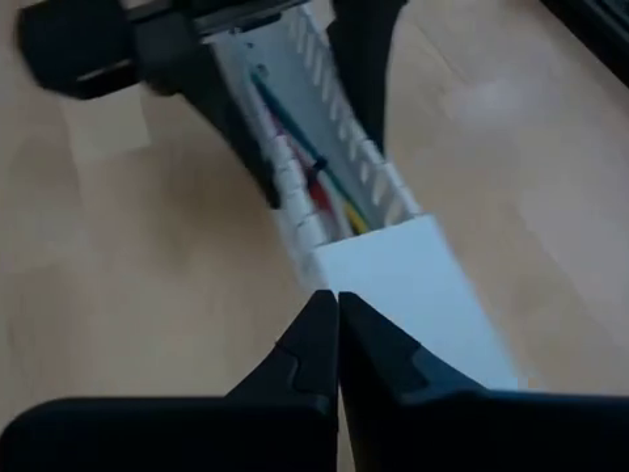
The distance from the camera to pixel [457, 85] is 28 cm.
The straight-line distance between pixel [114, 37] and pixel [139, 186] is 9 cm.
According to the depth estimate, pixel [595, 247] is 23 cm from the camera.
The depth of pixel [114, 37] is 15 cm.
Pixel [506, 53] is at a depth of 30 cm.
